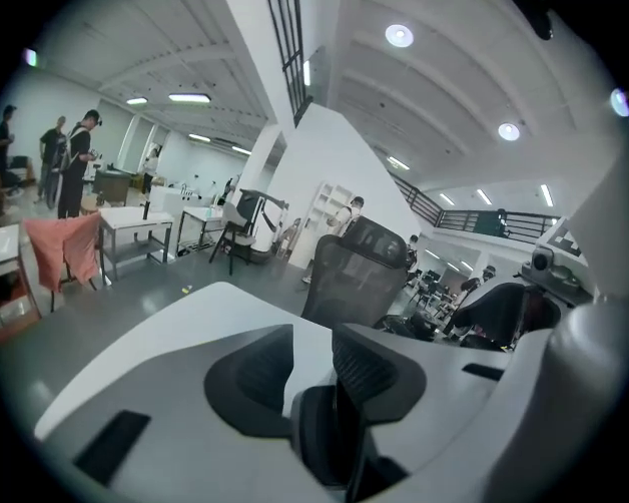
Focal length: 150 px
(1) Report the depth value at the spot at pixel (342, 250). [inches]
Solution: ~28.1 in.
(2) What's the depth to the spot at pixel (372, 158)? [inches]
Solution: ~126.5 in.
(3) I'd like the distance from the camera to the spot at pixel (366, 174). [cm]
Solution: ~327.7 cm.
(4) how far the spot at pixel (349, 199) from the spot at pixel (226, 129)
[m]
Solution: ~4.752 m.
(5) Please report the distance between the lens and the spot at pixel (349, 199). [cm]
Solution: ~330.3 cm.
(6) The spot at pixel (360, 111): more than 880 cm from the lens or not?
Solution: No.
